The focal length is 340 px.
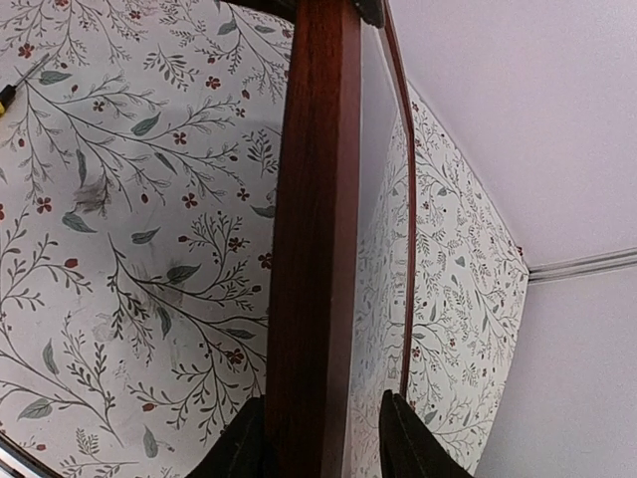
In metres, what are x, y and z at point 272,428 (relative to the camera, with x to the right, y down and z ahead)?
(-0.011, 0.044, 0.069)

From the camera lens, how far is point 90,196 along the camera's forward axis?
0.237 m

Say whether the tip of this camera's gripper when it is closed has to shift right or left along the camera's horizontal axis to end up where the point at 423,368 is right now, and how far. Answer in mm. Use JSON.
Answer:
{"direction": "right", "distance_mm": 141}

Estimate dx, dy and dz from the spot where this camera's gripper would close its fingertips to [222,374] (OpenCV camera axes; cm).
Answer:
(-8.8, 7.0, 18.3)

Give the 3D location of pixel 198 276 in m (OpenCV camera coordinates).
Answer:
(-0.106, 0.034, 0.283)

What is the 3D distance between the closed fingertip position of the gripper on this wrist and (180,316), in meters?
0.210

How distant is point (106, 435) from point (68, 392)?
0.046m

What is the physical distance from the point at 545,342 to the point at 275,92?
717 mm

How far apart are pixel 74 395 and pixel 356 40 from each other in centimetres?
29.5

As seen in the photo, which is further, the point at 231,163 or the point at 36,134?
the point at 231,163

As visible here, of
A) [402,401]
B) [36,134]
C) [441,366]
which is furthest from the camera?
[441,366]

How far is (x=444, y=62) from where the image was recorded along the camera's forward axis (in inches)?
19.84

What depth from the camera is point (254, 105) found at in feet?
1.148

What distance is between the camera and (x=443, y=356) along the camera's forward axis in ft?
1.501

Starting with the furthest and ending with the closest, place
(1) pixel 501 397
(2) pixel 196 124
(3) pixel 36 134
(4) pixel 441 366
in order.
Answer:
(1) pixel 501 397 > (4) pixel 441 366 > (2) pixel 196 124 > (3) pixel 36 134

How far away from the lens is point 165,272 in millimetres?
266

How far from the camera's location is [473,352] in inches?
19.95

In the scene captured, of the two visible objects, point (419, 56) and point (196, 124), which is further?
point (419, 56)

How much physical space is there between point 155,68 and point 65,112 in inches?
4.05

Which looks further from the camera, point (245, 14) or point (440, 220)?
point (440, 220)

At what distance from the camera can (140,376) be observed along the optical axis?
0.235 meters

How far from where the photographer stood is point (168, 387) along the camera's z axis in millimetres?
246

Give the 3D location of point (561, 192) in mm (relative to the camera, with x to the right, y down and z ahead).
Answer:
(487, -89, 560)

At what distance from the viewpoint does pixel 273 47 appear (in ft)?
1.253

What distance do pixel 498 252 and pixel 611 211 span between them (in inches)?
10.82

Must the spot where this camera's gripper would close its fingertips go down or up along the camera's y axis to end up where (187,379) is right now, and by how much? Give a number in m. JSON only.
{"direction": "down", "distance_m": 0.069}

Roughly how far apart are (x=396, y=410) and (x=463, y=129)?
61.7 centimetres
